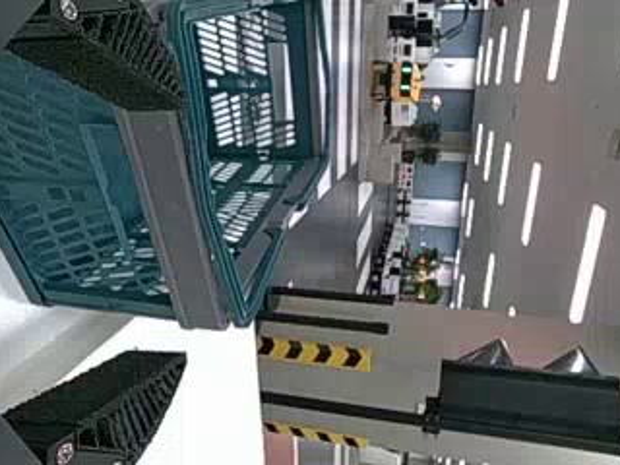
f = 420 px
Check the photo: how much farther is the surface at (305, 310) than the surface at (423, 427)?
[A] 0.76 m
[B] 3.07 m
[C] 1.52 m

C

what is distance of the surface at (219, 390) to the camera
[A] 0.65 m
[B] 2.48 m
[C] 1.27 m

A

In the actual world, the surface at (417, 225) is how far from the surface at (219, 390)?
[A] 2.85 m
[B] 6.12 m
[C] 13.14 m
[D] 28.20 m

C

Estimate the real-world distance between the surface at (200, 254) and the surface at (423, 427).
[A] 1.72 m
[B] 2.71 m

A

